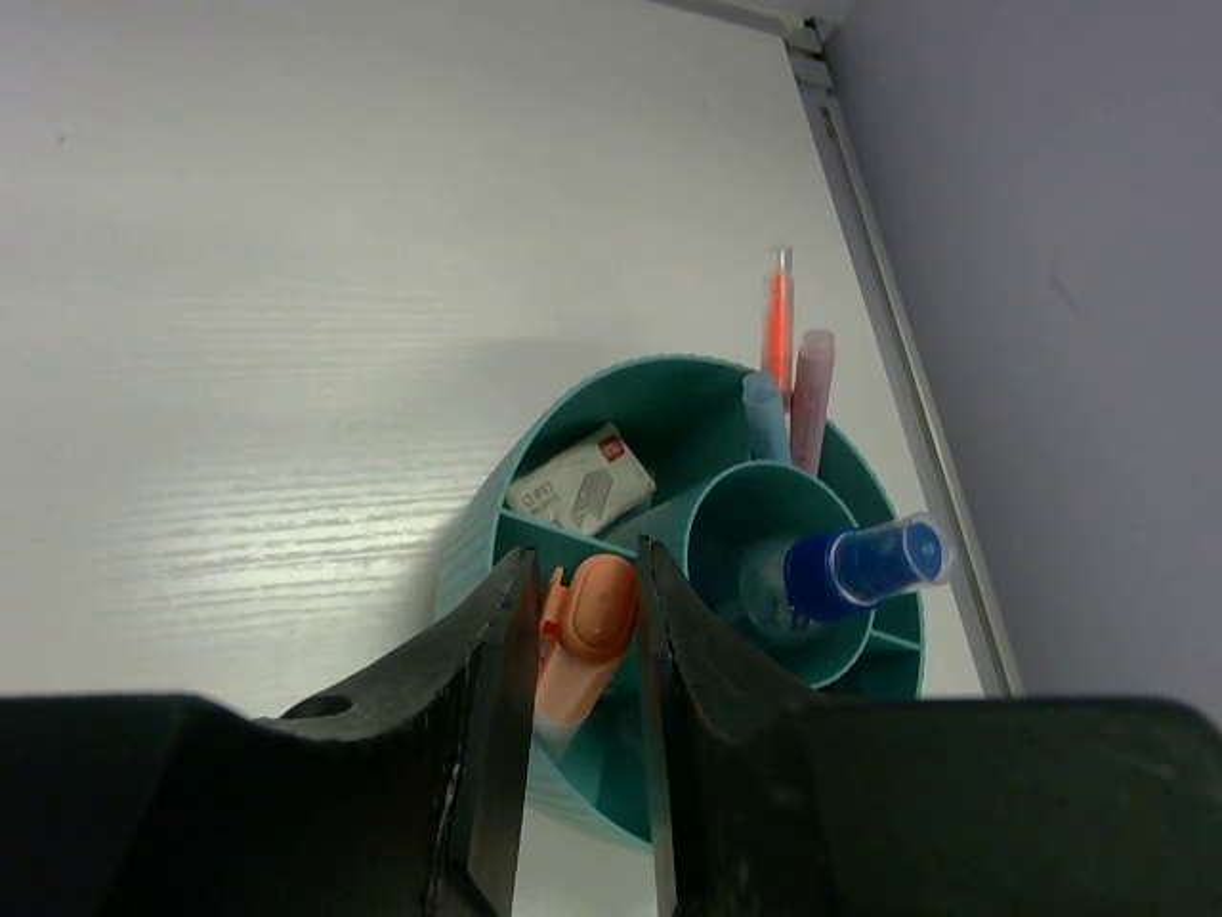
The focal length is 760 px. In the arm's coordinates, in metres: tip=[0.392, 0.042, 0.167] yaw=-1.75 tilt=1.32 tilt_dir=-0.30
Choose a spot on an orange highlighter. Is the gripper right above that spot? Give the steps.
Orange highlighter: pixel (587, 625)
Spot straight below the gripper: (588, 561)
Offset right in the picture: about -0.001 m
Offset up in the picture: about -0.013 m
Picture right, in the arm's axes = (cos(yaw), sin(yaw)) = (cos(-1.75), sin(-1.75)) = (-0.178, -0.984)
Picture up, in the arm's axes = (-sin(yaw), cos(yaw)) = (0.984, -0.178)
Move = offset right * picture right + offset up * picture up = -0.001 * (-0.178, -0.984) + (-0.013) * (0.984, -0.178) = (-0.013, 0.003) m
New position = tip + move = (0.392, 0.042) + (-0.013, 0.003) = (0.379, 0.045) m
Distance to move = sqrt((-0.013)^2 + 0.003^2) = 0.013 m
Lined up (within 0.02 m)? 0.013 < 0.02, so yes
